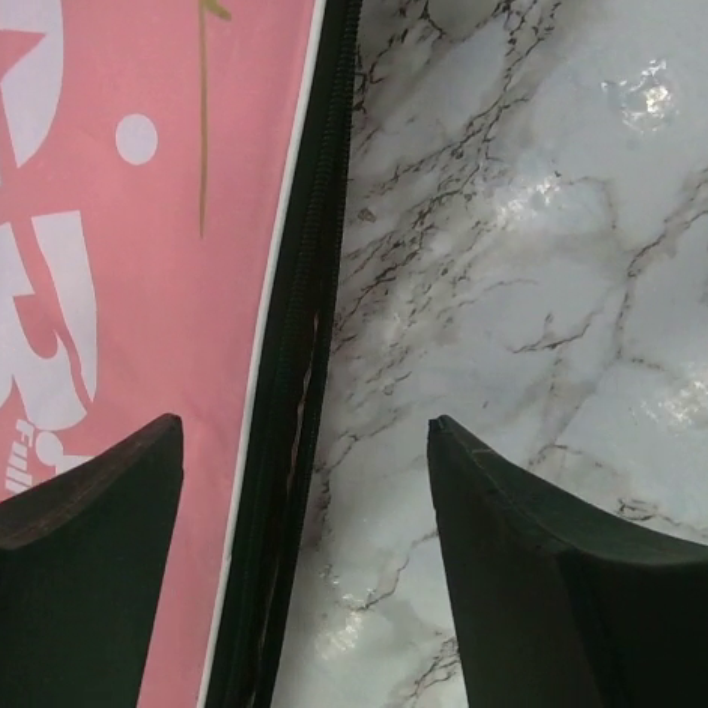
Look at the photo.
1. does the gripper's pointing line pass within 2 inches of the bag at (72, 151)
no
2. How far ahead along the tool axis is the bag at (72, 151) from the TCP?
0.112 meters
